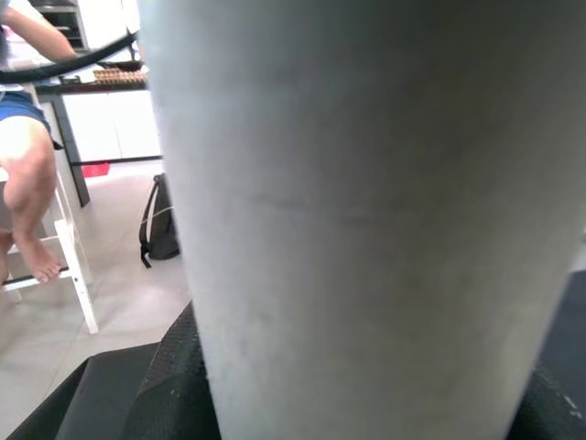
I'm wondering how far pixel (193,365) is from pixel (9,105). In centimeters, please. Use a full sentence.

Measured in 3D, the distance from pixel (9,105) to pixel (193,365) is 122.6cm.

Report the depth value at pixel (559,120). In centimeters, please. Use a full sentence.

Looking through the camera, pixel (559,120) is about 4.0cm away.

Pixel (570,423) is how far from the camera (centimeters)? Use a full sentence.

Along the camera's viewing axis, pixel (570,423) is 6.0cm out.

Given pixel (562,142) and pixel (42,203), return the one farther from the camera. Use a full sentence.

Between pixel (562,142) and pixel (42,203), the one lying at greater depth is pixel (42,203).

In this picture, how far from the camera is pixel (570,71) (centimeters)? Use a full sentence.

The picture puts pixel (570,71) at a depth of 3.8cm.

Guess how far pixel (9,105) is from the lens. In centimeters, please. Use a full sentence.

Pixel (9,105) sits 98.4cm from the camera.

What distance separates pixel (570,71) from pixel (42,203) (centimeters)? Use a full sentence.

The distance from pixel (570,71) to pixel (42,203) is 121.1cm.

